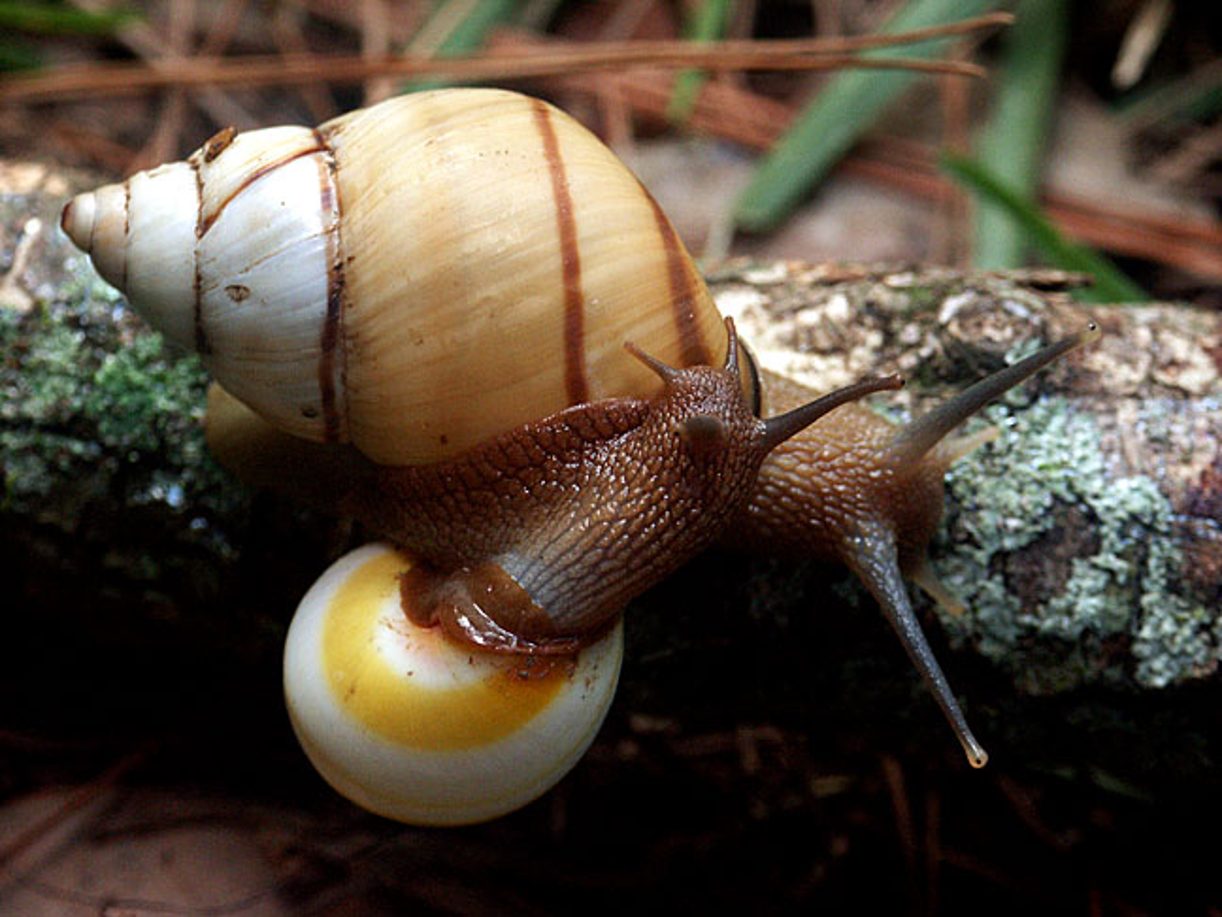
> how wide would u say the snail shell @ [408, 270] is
about 2.6 centimeters
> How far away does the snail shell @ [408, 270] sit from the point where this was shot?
about 11.2 centimeters
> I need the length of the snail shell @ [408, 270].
about 4.6 centimeters
